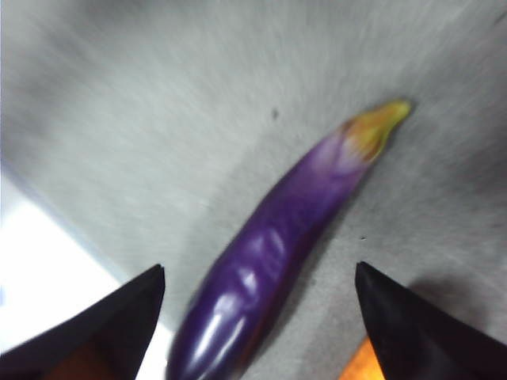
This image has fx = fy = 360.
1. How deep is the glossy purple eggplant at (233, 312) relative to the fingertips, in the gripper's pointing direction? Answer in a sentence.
In the gripper's forward direction, the gap from the tips to the glossy purple eggplant measures 40 millimetres.
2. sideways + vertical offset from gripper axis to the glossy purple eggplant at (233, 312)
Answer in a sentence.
To line the gripper up with the glossy purple eggplant at (233, 312) in its own frame, it should move 14 millimetres to the left and 50 millimetres down.
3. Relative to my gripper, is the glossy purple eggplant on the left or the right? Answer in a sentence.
Measured against the claw, the glossy purple eggplant lies left.
